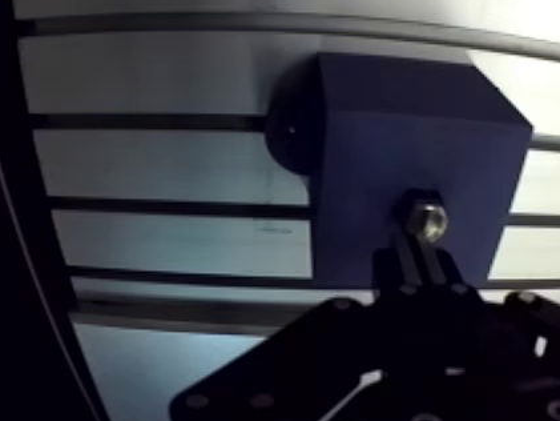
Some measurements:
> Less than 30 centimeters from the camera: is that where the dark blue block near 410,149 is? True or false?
true
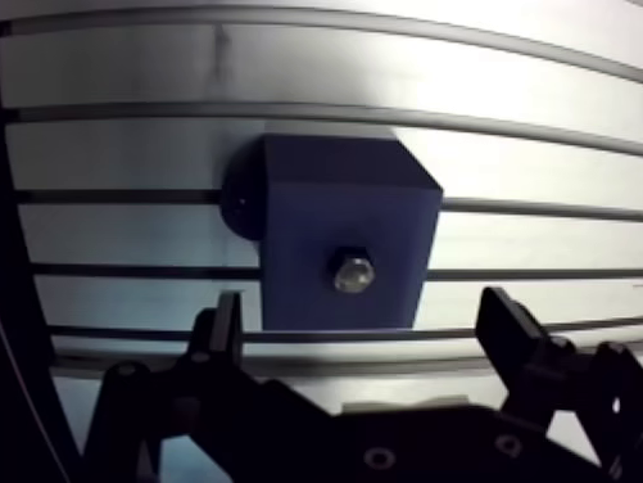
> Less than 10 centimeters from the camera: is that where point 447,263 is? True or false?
false
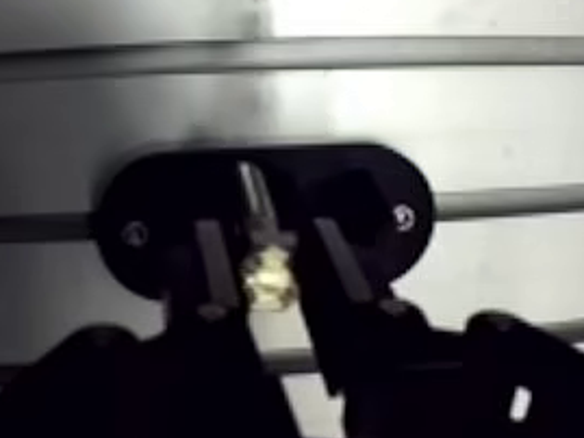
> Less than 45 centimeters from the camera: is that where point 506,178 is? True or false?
true
